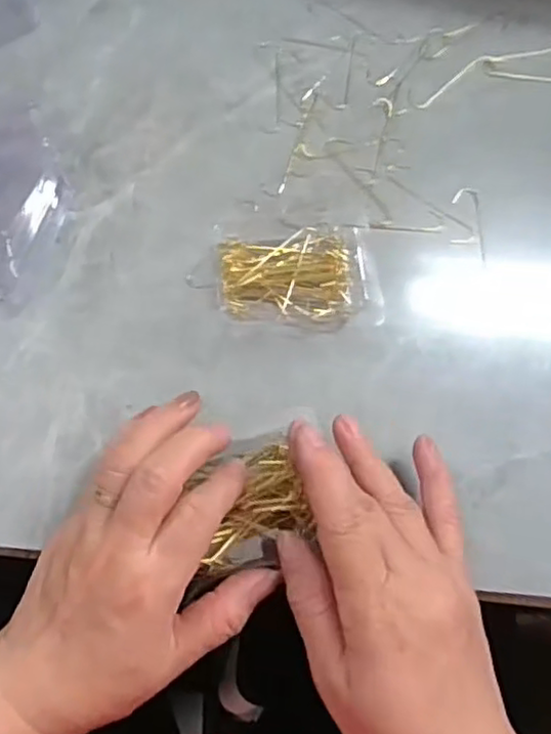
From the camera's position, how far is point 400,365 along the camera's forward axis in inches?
14.31

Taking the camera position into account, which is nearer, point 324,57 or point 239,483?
point 239,483

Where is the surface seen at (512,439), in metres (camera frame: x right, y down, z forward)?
(0.118, 0.037, 0.359)

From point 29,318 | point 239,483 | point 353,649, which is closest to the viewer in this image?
point 353,649

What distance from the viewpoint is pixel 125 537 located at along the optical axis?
0.273 meters

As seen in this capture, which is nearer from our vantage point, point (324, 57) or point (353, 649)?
point (353, 649)

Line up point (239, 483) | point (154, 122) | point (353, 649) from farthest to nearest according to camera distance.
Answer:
point (154, 122) > point (239, 483) > point (353, 649)

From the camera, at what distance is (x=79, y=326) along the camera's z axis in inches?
13.82

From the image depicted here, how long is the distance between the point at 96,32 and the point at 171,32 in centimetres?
4.7

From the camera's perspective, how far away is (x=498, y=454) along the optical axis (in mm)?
356

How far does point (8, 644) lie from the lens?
0.926ft

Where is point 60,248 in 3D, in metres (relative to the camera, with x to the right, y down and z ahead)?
(-0.120, -0.066, 0.362)

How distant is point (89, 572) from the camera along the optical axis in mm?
271

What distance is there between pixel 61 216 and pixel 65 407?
0.364ft

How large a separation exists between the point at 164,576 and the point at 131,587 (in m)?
0.014

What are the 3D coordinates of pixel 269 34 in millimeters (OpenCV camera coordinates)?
(-5, -210, 423)

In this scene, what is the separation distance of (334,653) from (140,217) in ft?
0.801

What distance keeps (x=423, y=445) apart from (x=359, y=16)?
0.925 ft

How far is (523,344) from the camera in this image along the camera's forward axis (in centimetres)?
37.6

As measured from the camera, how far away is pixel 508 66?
440mm

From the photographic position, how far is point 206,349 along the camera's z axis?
356 mm

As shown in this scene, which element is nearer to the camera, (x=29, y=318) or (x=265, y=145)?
(x=29, y=318)

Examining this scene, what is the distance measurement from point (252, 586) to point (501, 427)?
0.507ft
